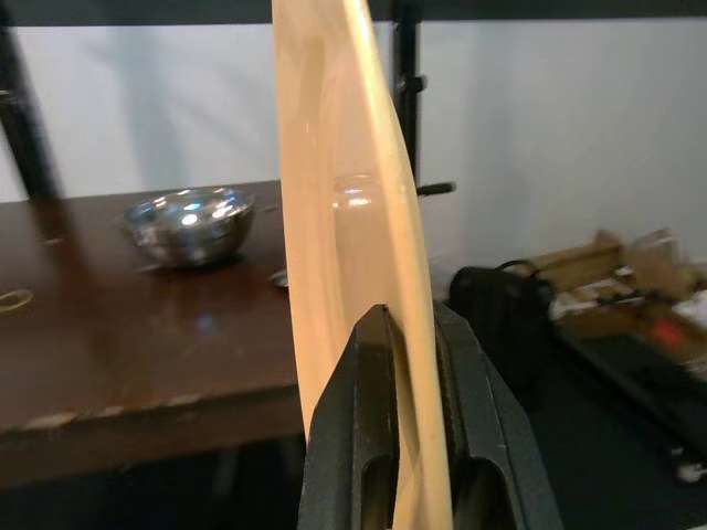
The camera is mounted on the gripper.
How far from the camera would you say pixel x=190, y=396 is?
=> I'd say 33.0 cm.
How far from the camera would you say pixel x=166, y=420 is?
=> I'd say 33.5 cm.
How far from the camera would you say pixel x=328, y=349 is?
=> I'd say 18.7 cm.
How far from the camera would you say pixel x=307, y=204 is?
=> I'd say 18.5 cm.
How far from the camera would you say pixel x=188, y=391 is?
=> I'd say 33.5 cm.
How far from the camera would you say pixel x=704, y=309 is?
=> I'd say 121.7 cm.
